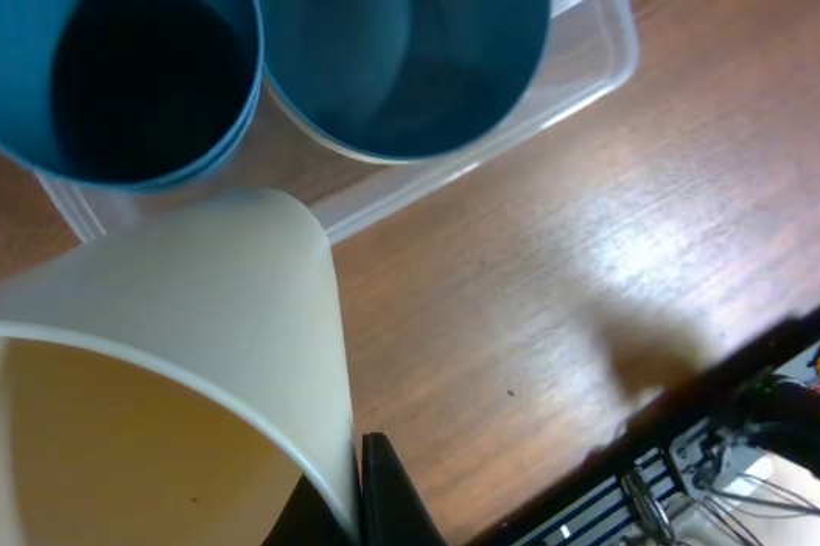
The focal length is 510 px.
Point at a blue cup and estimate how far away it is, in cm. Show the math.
Location: (400, 75)
Endpoints: (269, 81), (529, 81)
Size in the image = 529 - 269 = 260 px
Real size ≈ 15.7 cm
Distance = focal length * real size / size in the image = 510 * 15.7 / 260 = 30.8 cm
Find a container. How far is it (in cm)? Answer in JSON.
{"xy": [352, 192], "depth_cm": 36.8}
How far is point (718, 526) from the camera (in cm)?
46.8
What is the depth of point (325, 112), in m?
0.326
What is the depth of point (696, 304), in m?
0.443
